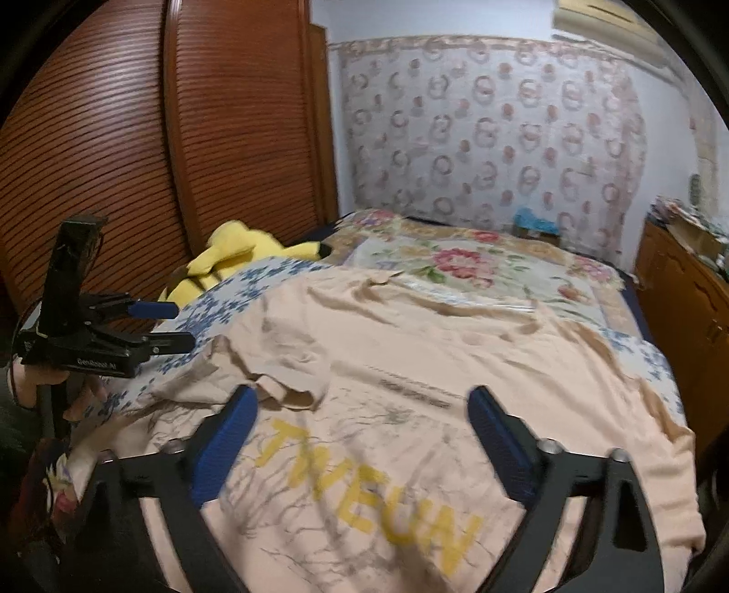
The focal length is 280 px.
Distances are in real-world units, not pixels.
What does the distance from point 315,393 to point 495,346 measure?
0.191 m

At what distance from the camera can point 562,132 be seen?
1.164 metres

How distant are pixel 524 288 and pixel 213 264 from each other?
949mm

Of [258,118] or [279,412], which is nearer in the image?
[279,412]

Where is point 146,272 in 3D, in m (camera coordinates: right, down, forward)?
(-0.669, -0.116, 0.677)

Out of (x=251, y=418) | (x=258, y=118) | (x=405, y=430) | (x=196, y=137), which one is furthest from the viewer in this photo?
(x=258, y=118)

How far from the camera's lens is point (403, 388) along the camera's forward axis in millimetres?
246

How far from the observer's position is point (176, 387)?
0.227 metres

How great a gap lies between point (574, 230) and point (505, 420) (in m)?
1.987

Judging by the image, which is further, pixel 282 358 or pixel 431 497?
pixel 282 358

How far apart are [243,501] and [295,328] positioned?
205 mm

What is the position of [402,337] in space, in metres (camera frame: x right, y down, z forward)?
(0.042, 0.030, 0.303)

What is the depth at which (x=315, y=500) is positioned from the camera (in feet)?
0.538

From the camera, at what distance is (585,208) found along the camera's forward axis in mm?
1313

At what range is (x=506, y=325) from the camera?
299 mm

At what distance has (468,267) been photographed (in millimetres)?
995

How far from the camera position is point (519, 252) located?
1.087 metres

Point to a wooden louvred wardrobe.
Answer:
(136,136)
